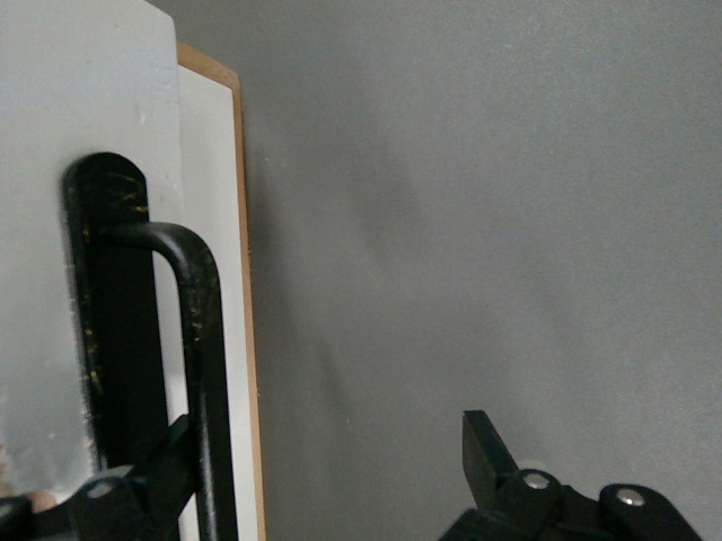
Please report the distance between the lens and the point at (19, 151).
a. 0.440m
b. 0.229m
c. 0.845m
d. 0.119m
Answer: d
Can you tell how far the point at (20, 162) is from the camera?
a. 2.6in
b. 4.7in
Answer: b
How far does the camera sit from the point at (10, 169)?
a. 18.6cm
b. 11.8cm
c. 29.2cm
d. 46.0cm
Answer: b
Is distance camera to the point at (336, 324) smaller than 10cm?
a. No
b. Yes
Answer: a
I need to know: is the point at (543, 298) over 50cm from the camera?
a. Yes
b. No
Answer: b
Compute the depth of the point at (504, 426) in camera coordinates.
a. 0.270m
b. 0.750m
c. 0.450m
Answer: a
